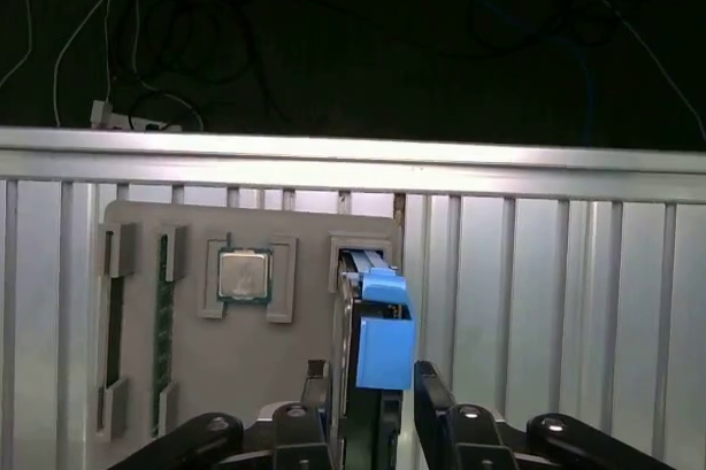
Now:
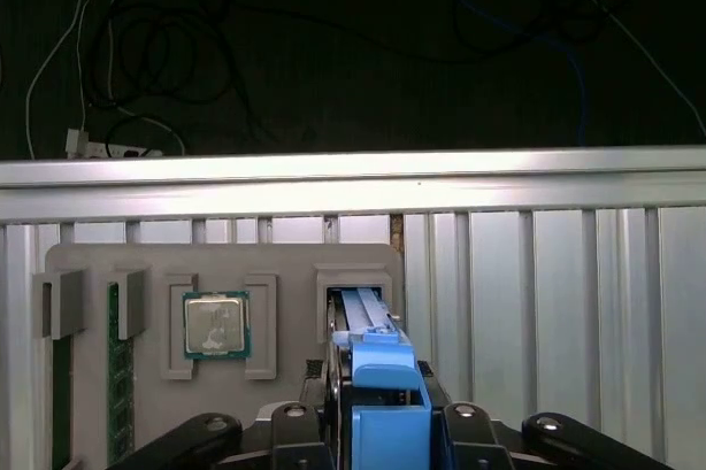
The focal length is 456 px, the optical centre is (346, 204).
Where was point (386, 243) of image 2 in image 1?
[390, 217]
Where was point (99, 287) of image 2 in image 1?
[150, 238]
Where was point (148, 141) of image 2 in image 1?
[169, 116]
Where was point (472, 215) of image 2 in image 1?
[464, 198]
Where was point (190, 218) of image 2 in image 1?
[226, 186]
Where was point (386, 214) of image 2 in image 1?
[392, 193]
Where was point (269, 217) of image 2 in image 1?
[292, 189]
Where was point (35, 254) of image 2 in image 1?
[95, 208]
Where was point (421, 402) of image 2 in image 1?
[407, 317]
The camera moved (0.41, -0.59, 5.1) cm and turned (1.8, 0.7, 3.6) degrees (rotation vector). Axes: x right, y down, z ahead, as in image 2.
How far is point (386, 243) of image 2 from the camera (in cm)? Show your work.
Same point in image 1: (390, 217)
Lens distortion: small
With the camera's turn undone = (390, 217) rotated by (-1.8, -0.7, -3.6) degrees = (386, 229)
Shift in y = 229 - 243 = -14 px
Pixels from centre = 229 - 204 = 25 px
Depth = (focal length * move down - pixels from centre * move ahead) / shift = (456 * (-0.59) - 25 * 5.1) / (-14) = (-269.04 - 127.5) / (-14) = -396.54 / (-14) = 28.3 cm
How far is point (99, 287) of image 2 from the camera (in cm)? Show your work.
Same point in image 1: (150, 238)
Lens distortion: small
With the camera's turn undone = (150, 238) rotated by (-1.8, -0.7, -3.6) degrees = (146, 265)
Shift in x = 146 - 99 = 47 px
Pixels from centre = 146 - 346 = -200 px
Depth = (focal length * move right - pixels from centre * move ahead) / shift = (456 * 0.41 - (-200) * 5.1) / 47 = (186.96 - (-1020)) / 47 = 1206.96 / 47 = 25.7 cm
